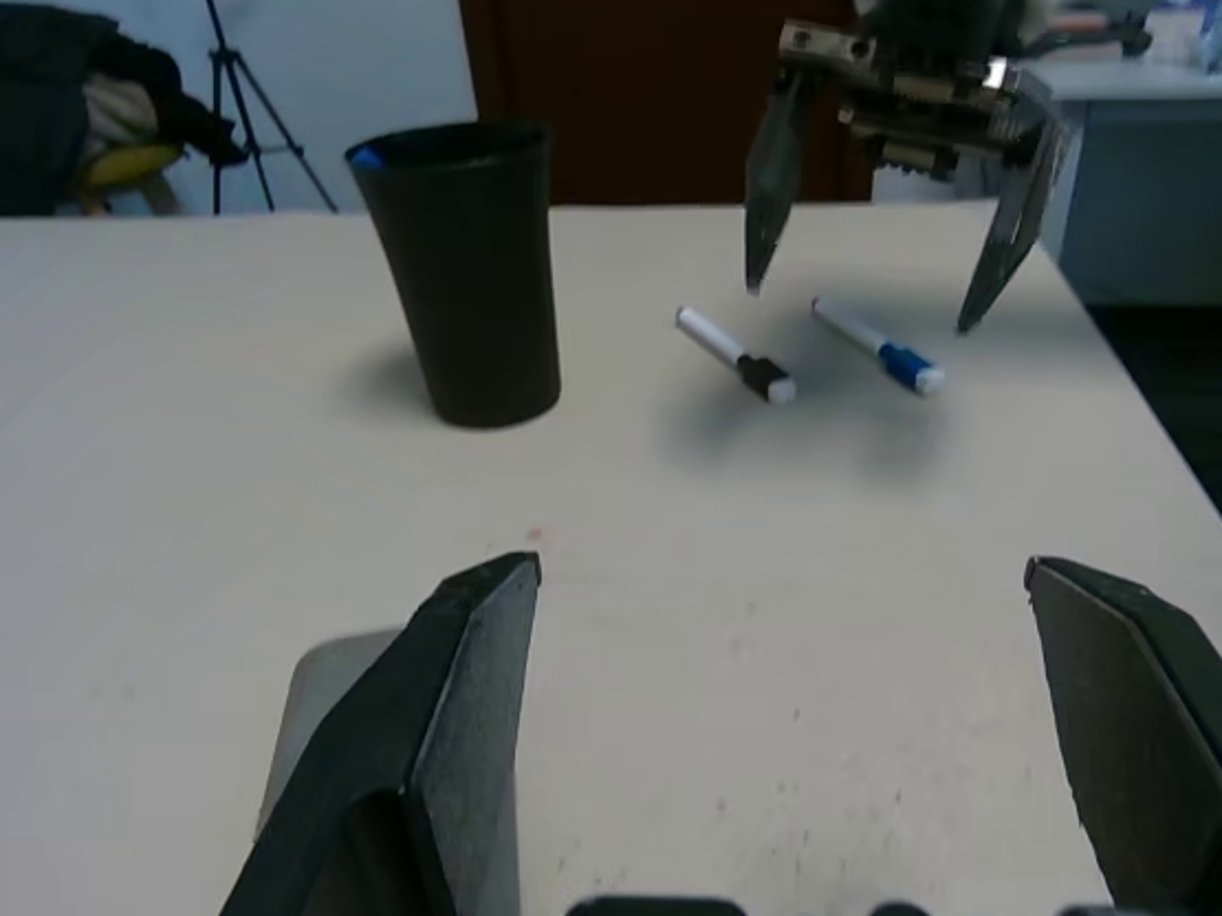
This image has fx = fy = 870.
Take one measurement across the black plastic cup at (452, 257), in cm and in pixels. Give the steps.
Actual size ≈ 12.9 cm
Edge pixels: (447, 127), (460, 424)
Size in pixels = sqrt((460 - 447)^2 + (424 - 127)^2) = 297 px
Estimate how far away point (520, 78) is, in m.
1.970
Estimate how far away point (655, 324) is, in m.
0.469
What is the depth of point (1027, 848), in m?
0.203
